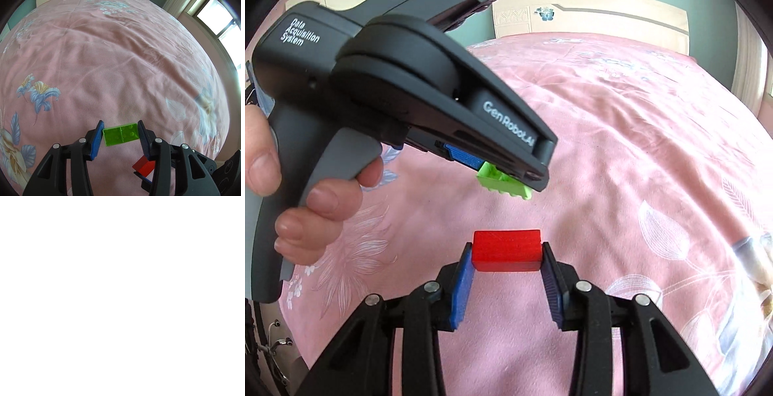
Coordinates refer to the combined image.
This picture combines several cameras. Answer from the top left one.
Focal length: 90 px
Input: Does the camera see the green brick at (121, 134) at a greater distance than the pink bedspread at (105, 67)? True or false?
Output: False.
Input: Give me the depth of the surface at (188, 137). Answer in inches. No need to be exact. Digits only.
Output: 6
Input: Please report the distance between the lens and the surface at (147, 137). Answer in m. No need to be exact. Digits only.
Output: 0.08
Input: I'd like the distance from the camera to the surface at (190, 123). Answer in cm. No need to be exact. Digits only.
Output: 17
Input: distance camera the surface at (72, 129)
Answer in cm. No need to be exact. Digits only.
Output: 13
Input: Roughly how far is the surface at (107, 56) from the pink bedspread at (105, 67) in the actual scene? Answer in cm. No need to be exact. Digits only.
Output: 3
